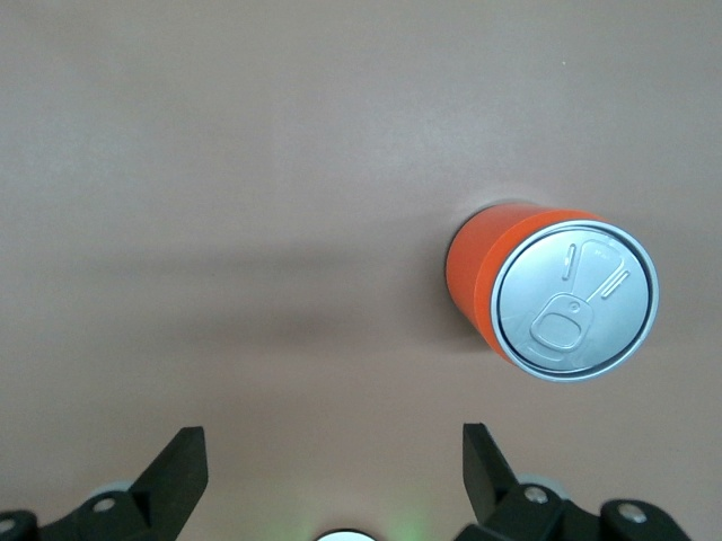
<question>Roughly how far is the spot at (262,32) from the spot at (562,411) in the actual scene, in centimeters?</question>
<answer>~69.4 cm</answer>
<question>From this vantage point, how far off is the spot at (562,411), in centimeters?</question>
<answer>~66.5 cm</answer>
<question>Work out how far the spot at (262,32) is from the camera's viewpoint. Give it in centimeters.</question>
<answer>~56.9 cm</answer>
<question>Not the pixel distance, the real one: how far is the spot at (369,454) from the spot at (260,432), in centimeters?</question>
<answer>~17.6 cm</answer>
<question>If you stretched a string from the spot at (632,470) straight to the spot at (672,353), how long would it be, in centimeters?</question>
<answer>~20.0 cm</answer>
